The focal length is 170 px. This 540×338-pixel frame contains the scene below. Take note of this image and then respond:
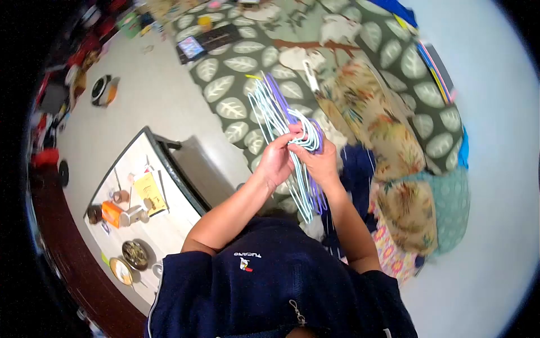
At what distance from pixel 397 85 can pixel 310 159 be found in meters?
0.741

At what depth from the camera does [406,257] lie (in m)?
1.166

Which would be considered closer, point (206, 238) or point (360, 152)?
point (206, 238)

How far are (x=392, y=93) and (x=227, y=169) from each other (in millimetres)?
1294

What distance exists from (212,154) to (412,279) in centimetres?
218.5

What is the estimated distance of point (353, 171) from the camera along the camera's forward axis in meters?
0.965

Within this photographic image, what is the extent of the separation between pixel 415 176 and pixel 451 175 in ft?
0.980

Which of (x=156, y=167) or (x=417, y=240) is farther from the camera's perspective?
(x=417, y=240)

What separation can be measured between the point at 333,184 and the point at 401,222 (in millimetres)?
1121

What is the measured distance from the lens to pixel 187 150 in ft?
3.781

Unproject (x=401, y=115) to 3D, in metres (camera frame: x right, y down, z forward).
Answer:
(0.632, -0.321, 0.785)

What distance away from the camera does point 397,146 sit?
814 mm

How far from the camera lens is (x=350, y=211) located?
32.9cm

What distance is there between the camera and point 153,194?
60.7cm

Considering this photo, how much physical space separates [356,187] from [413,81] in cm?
68.4

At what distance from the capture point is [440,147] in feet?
2.073

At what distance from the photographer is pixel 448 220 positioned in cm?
79.1

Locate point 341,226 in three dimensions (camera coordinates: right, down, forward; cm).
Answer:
(11.4, 11.9, 35.3)

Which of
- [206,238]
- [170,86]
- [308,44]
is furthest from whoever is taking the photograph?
[170,86]

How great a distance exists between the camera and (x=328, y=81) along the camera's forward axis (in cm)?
93.4

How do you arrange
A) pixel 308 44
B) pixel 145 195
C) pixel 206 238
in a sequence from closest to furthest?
pixel 206 238 < pixel 145 195 < pixel 308 44

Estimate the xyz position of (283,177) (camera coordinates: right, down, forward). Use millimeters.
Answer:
(-12, 9, 338)

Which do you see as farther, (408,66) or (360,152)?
(360,152)
